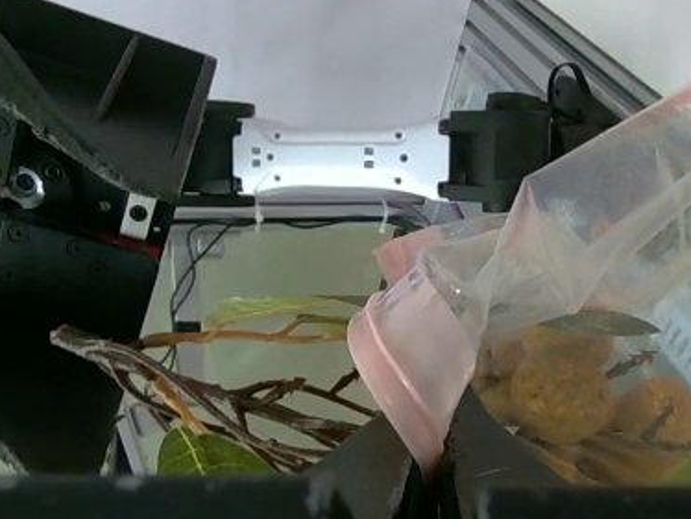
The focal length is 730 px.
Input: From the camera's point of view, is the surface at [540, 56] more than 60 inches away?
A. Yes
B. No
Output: B
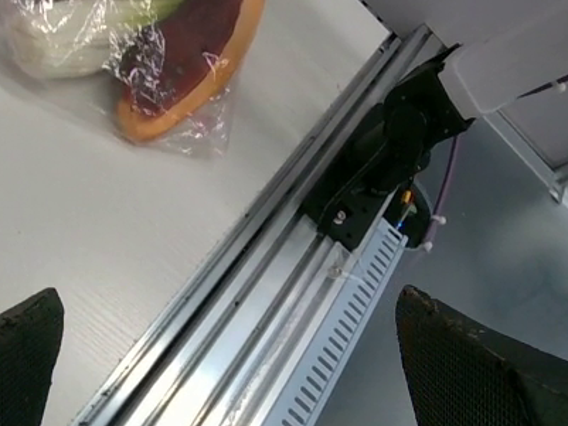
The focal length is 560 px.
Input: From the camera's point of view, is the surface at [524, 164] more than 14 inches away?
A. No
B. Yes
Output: B
